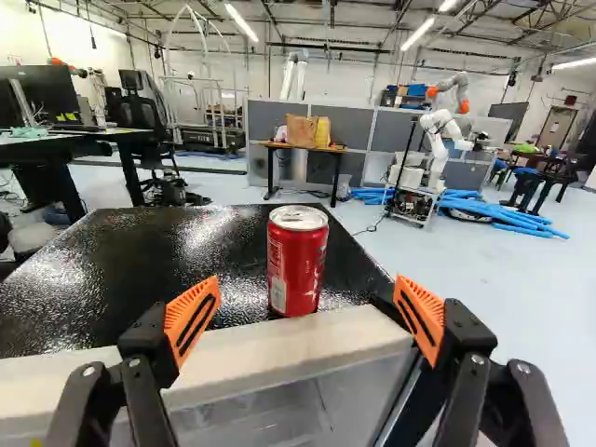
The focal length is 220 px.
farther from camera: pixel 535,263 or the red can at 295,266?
Pixel 535,263 lies farther out.
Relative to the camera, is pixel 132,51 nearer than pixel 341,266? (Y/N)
N
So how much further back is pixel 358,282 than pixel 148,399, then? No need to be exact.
Approximately 204 mm.
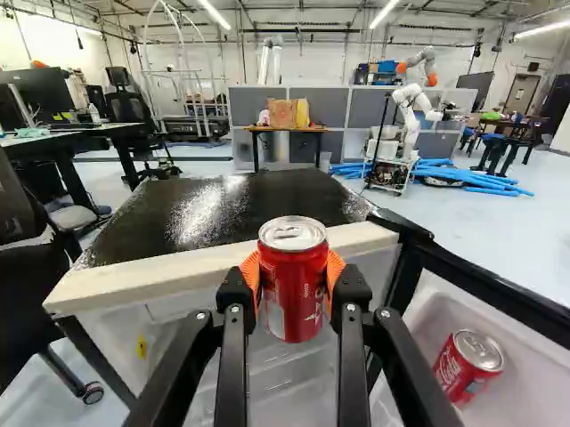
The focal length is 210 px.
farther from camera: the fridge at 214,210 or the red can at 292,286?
The fridge lies farther out.
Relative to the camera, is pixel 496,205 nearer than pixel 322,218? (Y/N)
N
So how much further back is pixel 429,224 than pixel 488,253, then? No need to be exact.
Approximately 382 mm.
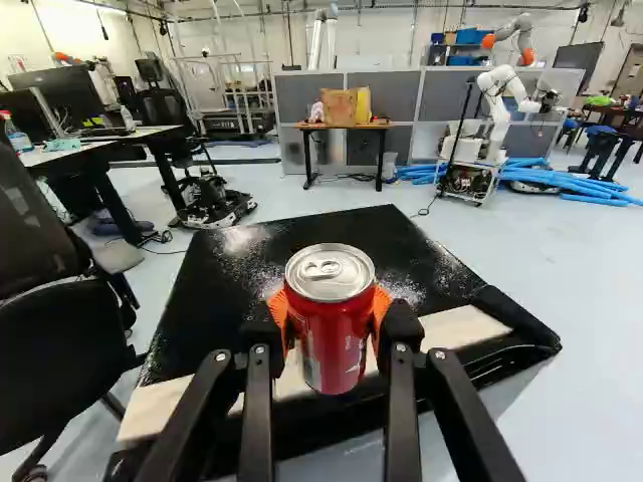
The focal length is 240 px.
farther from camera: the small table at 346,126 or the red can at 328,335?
The small table lies farther out.
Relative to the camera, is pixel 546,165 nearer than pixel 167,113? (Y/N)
N
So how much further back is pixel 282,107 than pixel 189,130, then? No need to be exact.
Approximately 801 mm.
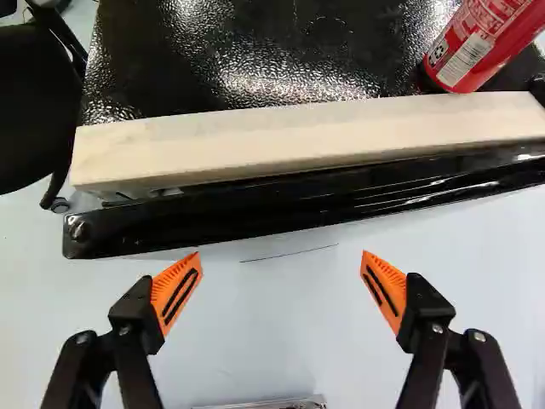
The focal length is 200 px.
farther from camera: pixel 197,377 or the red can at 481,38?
Pixel 197,377 lies farther out.
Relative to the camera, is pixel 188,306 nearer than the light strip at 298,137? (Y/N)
N
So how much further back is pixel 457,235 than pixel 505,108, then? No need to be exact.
Approximately 795 mm.
